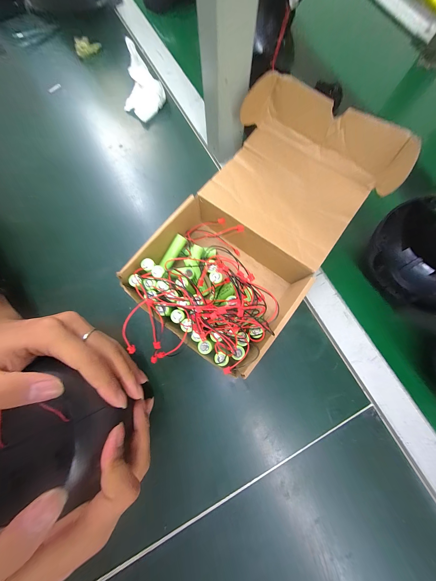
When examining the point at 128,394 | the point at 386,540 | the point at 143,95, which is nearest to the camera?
the point at 128,394

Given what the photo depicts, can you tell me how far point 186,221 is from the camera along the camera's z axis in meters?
0.234

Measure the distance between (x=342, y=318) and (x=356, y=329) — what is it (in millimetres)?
22

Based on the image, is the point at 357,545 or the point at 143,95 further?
the point at 143,95

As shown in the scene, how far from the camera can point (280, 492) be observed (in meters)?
0.215

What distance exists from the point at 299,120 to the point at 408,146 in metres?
0.114

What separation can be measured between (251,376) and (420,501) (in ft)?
0.719

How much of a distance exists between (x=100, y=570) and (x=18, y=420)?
0.190m

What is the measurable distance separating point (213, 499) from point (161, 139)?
48.6cm

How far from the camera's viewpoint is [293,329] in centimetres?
25.0

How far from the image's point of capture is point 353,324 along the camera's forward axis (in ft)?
0.813

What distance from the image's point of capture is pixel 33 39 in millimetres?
357

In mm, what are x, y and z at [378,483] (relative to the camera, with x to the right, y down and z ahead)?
(178, 214, 216)

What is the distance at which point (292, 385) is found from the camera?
0.792ft

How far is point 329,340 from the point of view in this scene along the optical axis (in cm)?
24.3

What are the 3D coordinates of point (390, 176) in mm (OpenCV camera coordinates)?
(185, -122, 208)

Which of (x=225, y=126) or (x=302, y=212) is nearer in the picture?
(x=302, y=212)

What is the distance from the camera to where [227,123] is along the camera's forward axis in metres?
0.253

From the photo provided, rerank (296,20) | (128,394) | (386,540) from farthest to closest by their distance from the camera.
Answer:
(296,20), (386,540), (128,394)

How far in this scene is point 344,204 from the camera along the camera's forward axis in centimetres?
22.5

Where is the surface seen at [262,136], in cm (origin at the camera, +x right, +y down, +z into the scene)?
(5.5, -19.2, 24.3)

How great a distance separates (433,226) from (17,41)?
746 millimetres

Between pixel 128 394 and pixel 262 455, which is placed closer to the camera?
pixel 128 394
